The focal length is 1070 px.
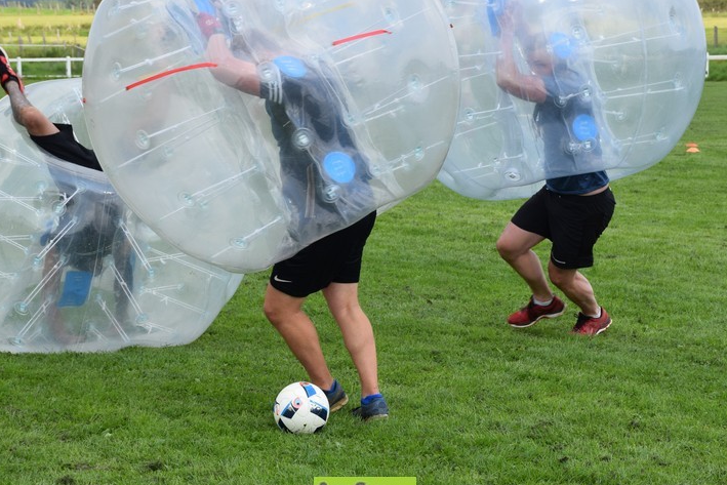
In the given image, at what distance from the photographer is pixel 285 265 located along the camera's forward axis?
4.91 m

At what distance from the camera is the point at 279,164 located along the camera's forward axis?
174 inches

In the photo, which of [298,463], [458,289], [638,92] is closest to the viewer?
[298,463]

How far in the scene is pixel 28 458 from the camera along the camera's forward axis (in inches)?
182

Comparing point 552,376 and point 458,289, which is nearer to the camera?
point 552,376

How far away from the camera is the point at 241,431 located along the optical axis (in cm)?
497

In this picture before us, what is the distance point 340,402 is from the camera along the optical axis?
5.28 metres

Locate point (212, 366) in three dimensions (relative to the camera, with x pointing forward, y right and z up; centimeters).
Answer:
(599, -84, -69)

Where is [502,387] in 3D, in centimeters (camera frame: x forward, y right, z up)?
(556, 72, -74)

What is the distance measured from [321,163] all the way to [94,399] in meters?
1.87

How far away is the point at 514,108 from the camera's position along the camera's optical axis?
565cm

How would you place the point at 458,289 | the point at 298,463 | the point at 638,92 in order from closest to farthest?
the point at 298,463 → the point at 638,92 → the point at 458,289

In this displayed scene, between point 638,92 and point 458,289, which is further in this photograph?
point 458,289

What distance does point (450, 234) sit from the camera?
9.66 metres

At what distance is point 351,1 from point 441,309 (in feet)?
10.5

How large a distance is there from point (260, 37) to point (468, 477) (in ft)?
6.48

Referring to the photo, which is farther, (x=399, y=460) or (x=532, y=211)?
(x=532, y=211)

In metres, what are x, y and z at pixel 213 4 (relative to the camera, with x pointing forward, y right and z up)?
(4.38, -0.62, 0.98)

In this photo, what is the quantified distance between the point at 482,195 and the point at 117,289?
2141 mm

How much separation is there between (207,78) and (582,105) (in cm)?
212

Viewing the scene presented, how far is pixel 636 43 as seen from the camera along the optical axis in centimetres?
551

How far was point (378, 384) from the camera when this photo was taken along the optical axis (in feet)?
18.5

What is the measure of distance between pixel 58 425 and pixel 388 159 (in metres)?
2.00
